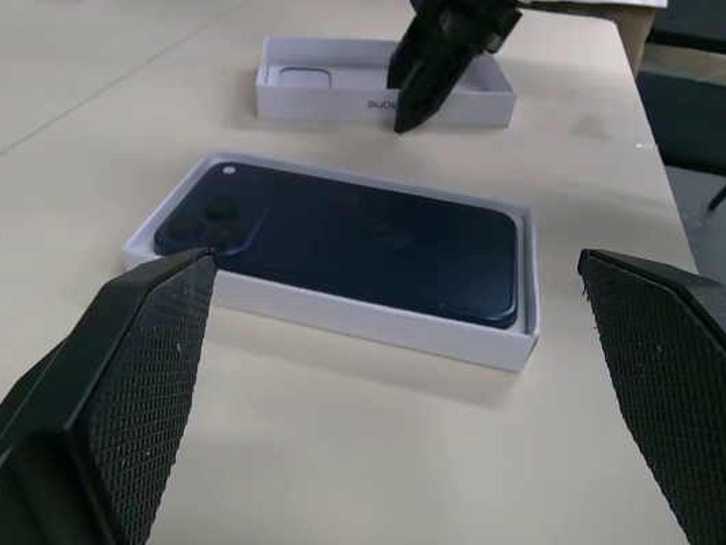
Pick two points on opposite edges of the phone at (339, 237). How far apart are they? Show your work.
Physical size ≈ 15.2 cm
Edge pixels: (179, 206), (517, 273)
Apparent size = √((517 − 179)² + (273 − 206)²) = 345 px
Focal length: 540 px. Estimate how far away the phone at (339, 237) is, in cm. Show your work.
Depth = focal length × physical size ÷ apparent size = 540 × 15.2 ÷ 345 = 23.8 cm
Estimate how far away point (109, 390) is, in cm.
6.1
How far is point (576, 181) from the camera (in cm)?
32.3
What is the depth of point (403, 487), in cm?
16.8
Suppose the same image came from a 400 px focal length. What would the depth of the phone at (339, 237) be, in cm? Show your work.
Depth = focal length × physical size ÷ apparent size = 400 × 15.2 ÷ 345 = 17.6 cm
